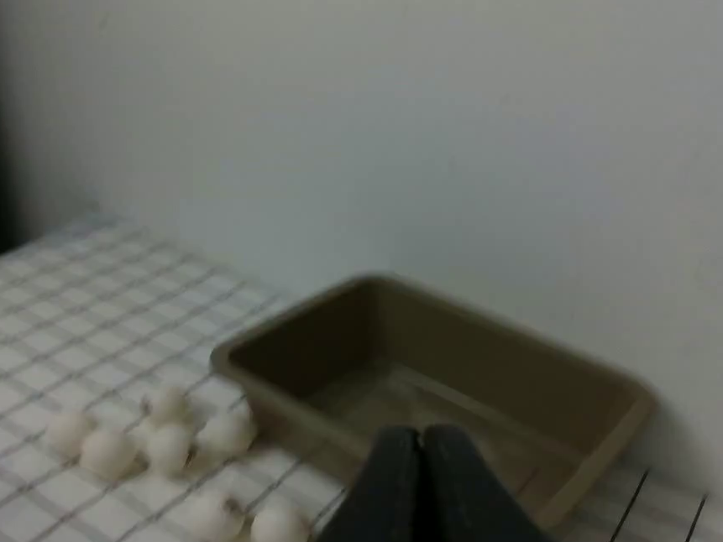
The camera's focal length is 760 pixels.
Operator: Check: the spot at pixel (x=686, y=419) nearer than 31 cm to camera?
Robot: No.
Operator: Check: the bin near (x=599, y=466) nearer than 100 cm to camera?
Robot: Yes.
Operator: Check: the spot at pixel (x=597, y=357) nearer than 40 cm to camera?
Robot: No.
